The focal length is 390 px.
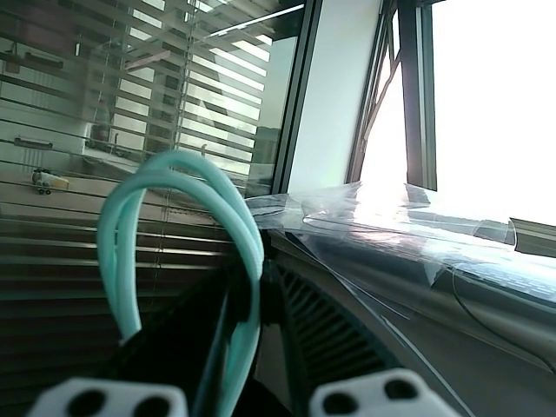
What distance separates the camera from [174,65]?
560 mm

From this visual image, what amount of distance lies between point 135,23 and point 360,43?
0.415 metres

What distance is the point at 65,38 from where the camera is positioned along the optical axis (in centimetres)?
47.3

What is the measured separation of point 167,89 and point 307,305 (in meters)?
0.519

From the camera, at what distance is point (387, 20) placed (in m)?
0.798

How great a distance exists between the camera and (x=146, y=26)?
53.2cm

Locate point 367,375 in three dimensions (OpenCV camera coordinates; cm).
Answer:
(1.7, 3.5, 8.2)

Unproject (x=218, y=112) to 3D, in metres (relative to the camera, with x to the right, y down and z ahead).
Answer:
(-0.107, -0.150, 0.609)

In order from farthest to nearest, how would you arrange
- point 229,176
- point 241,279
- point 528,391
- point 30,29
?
point 229,176 → point 30,29 → point 528,391 → point 241,279

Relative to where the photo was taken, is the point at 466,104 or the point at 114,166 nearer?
the point at 114,166

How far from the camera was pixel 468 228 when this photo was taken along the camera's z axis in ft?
1.634

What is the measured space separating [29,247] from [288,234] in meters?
0.309

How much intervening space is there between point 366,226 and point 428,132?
454mm

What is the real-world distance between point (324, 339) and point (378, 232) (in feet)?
1.286

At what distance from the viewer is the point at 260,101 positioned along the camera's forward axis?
652mm

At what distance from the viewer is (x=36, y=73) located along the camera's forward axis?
45.7 cm

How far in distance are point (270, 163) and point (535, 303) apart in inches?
17.46

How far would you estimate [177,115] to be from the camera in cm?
56.9

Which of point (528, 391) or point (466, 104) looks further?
point (466, 104)

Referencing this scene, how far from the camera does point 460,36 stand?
80.2 cm

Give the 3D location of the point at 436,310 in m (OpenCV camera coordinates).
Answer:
(0.140, 0.096, 0.370)

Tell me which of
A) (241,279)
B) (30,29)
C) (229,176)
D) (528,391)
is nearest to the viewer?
(241,279)

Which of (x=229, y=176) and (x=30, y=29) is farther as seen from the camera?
(x=229, y=176)
